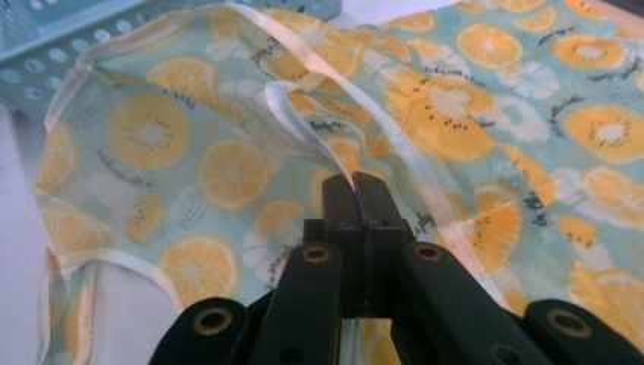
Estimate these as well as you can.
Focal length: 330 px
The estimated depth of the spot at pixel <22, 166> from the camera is 25.3 cm.
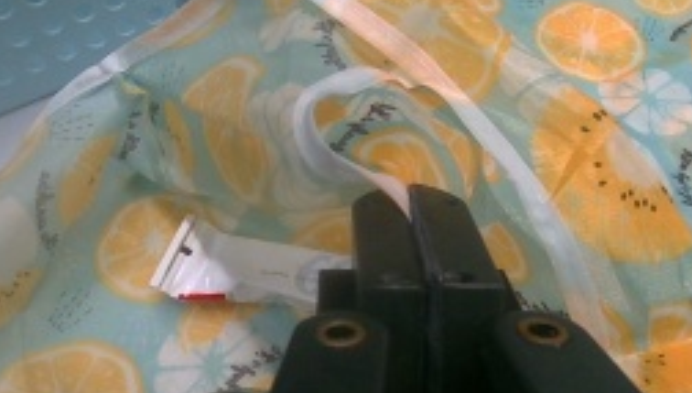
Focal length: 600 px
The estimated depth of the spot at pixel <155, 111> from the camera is 20.6 cm.
